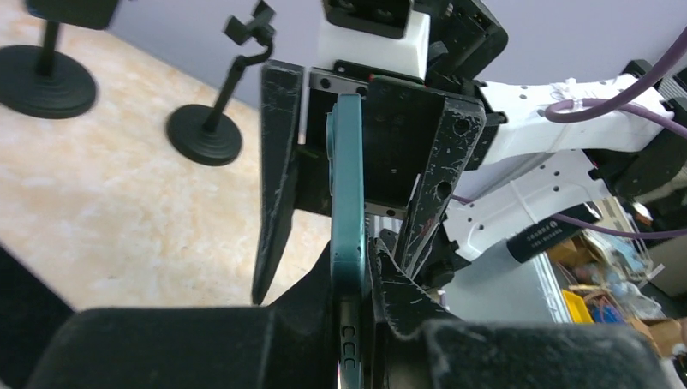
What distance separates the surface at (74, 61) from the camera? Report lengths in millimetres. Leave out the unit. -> 504
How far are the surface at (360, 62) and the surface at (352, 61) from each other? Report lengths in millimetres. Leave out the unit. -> 4
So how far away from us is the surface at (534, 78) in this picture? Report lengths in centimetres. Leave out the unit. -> 65.8
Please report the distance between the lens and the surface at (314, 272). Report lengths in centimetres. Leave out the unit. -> 10.5
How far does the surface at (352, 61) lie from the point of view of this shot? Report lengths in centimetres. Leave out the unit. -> 19.9
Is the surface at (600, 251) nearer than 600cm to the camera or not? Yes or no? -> yes
